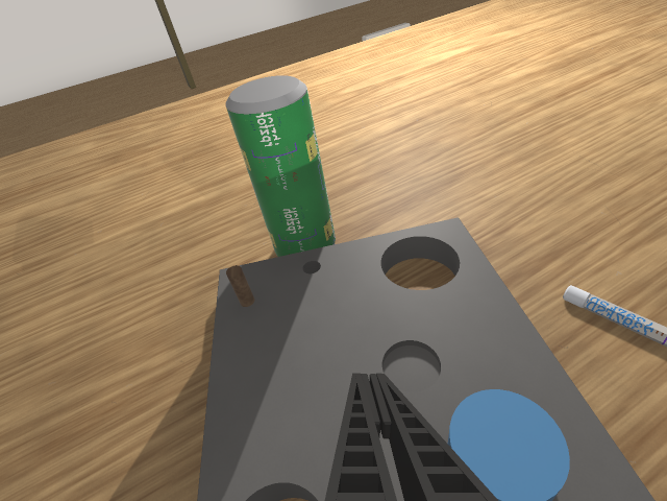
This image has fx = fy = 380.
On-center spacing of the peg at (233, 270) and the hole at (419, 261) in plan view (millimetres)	122
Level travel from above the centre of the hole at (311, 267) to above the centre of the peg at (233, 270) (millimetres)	51
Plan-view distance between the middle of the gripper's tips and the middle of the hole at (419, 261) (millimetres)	128
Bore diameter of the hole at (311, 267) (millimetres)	13
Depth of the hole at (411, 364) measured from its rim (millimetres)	5
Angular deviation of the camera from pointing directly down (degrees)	49
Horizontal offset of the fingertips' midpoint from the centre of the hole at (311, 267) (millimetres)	133
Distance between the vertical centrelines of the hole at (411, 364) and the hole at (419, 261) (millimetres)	81
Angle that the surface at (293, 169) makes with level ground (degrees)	90
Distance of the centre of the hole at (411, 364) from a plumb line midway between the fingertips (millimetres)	48
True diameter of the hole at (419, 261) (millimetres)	53
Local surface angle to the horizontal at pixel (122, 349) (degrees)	0
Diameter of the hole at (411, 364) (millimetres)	31
